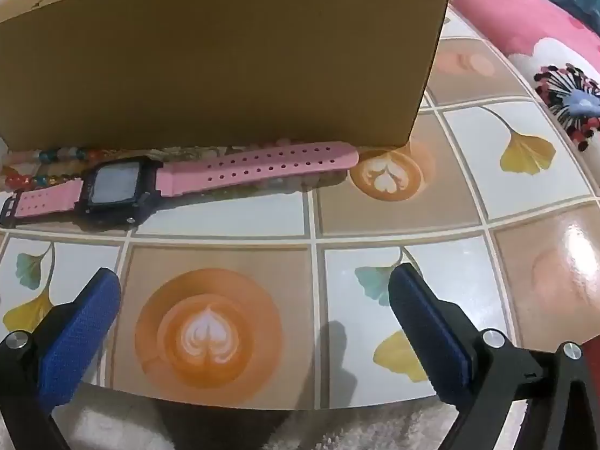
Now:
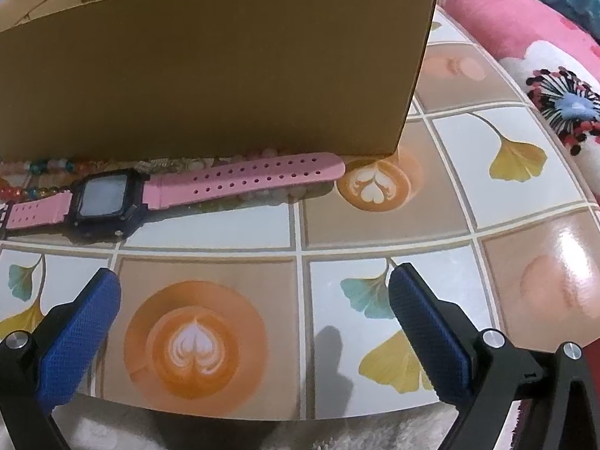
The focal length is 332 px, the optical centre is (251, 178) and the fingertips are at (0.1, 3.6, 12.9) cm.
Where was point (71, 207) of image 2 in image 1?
[82, 195]
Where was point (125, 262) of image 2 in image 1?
[137, 249]
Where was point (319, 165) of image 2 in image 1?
[333, 154]
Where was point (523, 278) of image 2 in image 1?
[533, 270]
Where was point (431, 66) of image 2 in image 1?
[442, 60]
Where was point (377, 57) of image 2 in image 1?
[392, 48]
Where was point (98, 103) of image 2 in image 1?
[112, 90]
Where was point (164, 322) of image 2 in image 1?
[177, 310]
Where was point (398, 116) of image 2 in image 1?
[411, 107]
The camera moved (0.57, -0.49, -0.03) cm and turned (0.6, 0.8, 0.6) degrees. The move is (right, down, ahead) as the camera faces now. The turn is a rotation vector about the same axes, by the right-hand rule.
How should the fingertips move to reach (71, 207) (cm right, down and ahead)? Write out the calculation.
Match in image 1: (82, 195)
Lens distortion: too large to triangulate
Depth ≈ 19.4 cm
Right of the camera ≈ -11.8 cm
Down from the camera ≈ 1.9 cm
Offset = (right, down, depth) − fingertips = (-11.8, 1.9, 19.4) − (0.1, 3.6, 12.9) = (-11.9, -1.7, 6.5) cm
Between the fingers? no
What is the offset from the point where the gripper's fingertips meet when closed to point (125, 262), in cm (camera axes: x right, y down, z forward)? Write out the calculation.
Match in image 1: (137, 249)
Lens distortion: small
With the camera's turn undone = (137, 249) rotated by (-0.6, -0.8, -0.6) degrees = (132, 254)
Shift in y = 254 − 262 = -8 px, too small to triangulate
Depth ≈ 18.0 cm
Right of the camera ≈ -7.4 cm
Down from the camera ≈ 4.9 cm
Offset = (right, down, depth) − fingertips = (-7.4, 4.9, 18.0) − (0.1, 3.6, 12.9) = (-7.5, 1.3, 5.1) cm
Between the fingers? no
